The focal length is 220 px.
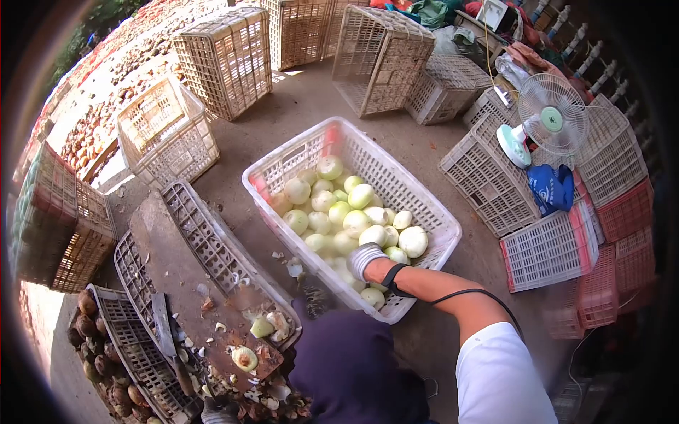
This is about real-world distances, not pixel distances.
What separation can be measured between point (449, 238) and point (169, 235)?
0.74 meters

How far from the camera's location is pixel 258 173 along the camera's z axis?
544 millimetres

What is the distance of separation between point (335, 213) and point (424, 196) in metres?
0.26

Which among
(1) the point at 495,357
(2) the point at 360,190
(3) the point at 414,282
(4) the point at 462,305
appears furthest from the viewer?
(2) the point at 360,190

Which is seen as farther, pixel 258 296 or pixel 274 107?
pixel 274 107

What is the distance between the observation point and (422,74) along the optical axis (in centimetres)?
84.2

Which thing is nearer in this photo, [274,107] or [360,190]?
[360,190]

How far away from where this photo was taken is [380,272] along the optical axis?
0.48 meters

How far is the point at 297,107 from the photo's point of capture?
3.199 ft

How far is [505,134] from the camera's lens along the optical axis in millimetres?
687

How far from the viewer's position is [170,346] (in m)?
0.32

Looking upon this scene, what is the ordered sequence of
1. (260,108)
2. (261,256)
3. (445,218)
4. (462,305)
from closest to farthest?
1. (462,305)
2. (445,218)
3. (261,256)
4. (260,108)

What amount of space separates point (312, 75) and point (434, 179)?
0.93m

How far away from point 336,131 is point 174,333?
0.72 meters

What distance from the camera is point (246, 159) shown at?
839 millimetres

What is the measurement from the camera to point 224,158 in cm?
81.9

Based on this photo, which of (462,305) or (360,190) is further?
(360,190)

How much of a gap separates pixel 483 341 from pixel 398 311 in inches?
9.98

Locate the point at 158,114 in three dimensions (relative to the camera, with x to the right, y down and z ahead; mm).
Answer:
(-926, -562, 724)

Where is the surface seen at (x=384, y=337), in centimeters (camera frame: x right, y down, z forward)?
(5.3, 13.1, 22.1)

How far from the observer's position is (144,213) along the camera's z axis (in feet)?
1.33

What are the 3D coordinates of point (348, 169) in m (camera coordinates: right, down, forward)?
(0.035, -0.184, 0.726)

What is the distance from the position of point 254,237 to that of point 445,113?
116.1 cm
